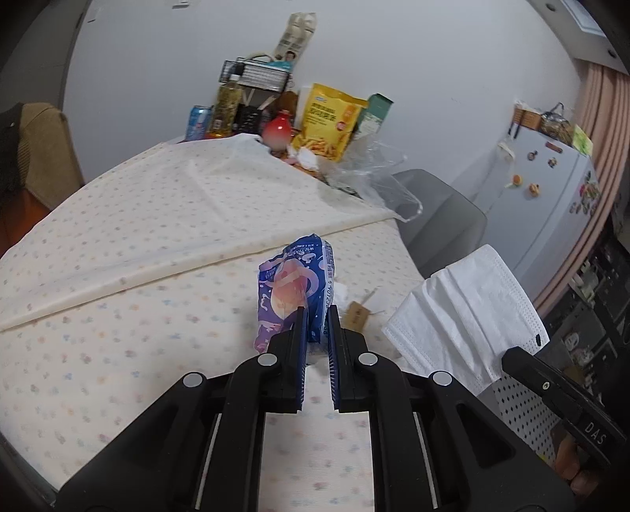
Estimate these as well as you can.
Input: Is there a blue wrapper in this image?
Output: yes
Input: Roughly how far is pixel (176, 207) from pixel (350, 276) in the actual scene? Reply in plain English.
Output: The distance from pixel (176, 207) to pixel (350, 276) is 12 inches.
